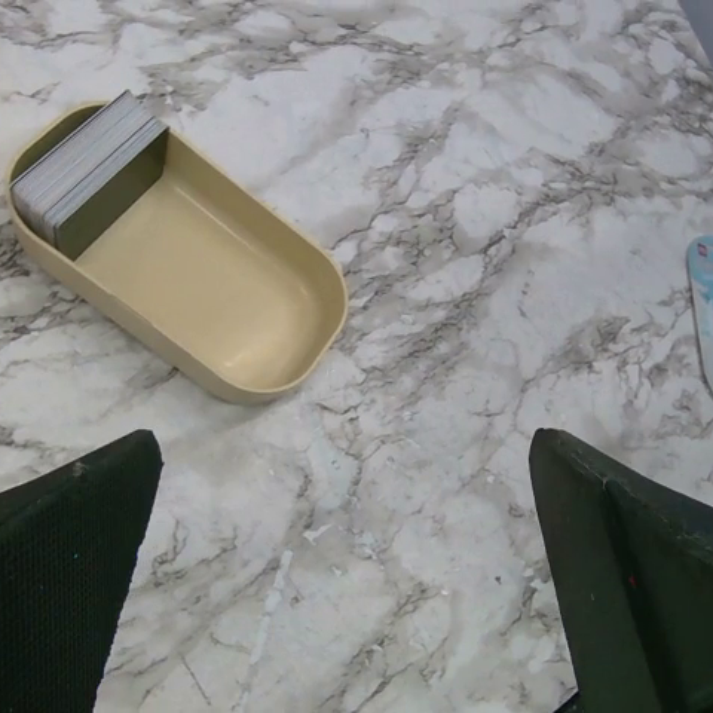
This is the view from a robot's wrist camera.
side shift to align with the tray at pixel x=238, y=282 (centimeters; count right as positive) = -8
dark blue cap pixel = no dark blue cap in this image
